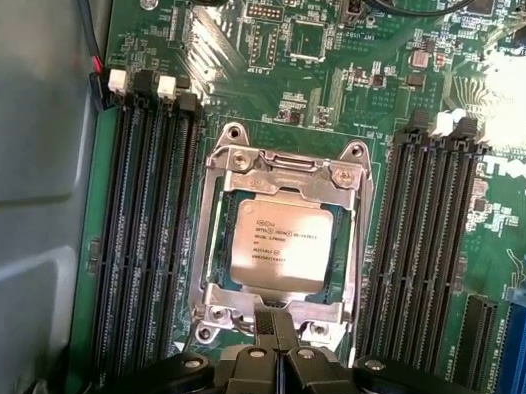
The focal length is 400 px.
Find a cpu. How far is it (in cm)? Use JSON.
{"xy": [280, 245], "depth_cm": 17.4}
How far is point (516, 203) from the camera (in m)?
0.180
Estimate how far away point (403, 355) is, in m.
0.182
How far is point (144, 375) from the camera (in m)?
0.094
